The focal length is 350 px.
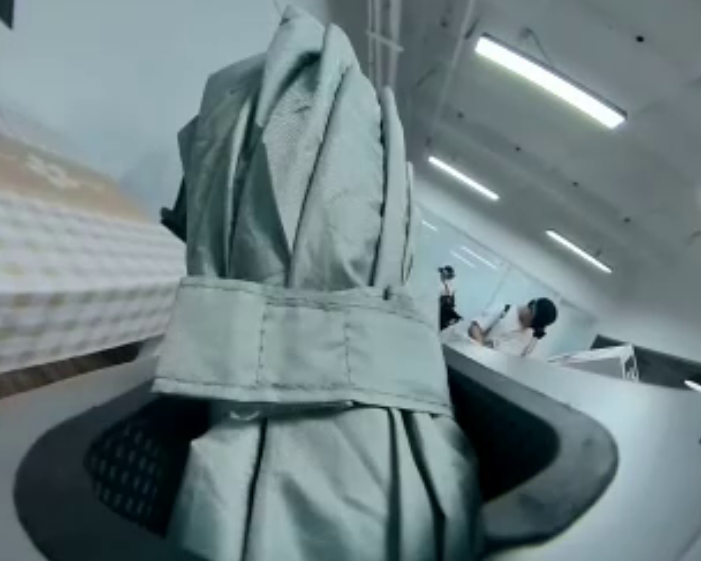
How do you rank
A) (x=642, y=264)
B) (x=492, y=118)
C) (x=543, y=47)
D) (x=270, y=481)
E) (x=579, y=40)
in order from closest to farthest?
(x=270, y=481) < (x=579, y=40) < (x=543, y=47) < (x=492, y=118) < (x=642, y=264)

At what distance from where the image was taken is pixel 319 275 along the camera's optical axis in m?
0.09

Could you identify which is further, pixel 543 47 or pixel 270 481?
pixel 543 47

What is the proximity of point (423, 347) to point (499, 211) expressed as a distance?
6.00 metres

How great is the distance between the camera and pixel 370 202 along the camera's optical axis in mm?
100

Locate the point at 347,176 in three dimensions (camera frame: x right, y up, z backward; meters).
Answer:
(-0.001, 0.030, -0.097)

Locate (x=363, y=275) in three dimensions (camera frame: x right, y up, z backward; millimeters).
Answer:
(3, 1, -96)

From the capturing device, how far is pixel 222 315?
85 millimetres

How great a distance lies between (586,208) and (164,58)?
5.86 metres

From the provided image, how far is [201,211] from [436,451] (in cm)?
9.0

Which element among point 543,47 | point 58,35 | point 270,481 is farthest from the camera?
point 543,47

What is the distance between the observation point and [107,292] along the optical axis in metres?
0.62

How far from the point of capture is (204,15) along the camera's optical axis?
4.605 ft

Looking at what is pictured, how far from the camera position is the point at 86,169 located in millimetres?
1031

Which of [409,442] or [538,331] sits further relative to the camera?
[538,331]

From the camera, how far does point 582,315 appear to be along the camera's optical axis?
18.349 ft

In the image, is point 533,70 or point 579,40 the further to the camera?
point 579,40

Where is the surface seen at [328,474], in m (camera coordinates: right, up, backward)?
(-0.005, -0.047, -0.084)

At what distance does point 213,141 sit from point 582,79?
4004 millimetres

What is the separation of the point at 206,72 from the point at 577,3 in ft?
9.67

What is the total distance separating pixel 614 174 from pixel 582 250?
164.4 centimetres

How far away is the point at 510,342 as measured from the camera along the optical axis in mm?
2483

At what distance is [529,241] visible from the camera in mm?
5509
